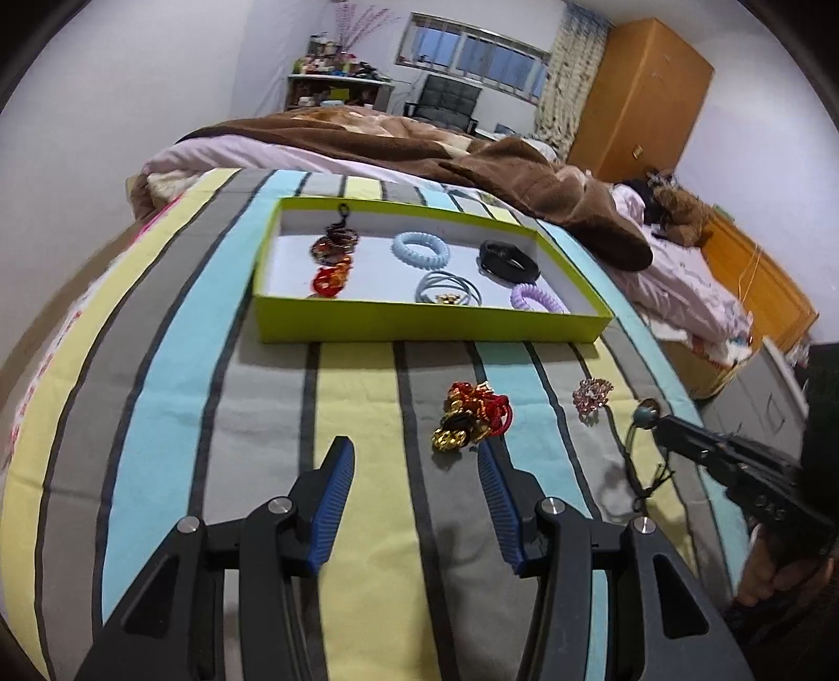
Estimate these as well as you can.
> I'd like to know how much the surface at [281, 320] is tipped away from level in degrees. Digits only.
90
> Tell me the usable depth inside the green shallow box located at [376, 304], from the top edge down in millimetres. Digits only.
30
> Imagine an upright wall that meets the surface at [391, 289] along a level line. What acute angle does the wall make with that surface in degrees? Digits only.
89
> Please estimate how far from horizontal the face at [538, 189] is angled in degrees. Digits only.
36
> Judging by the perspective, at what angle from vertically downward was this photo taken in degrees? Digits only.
47
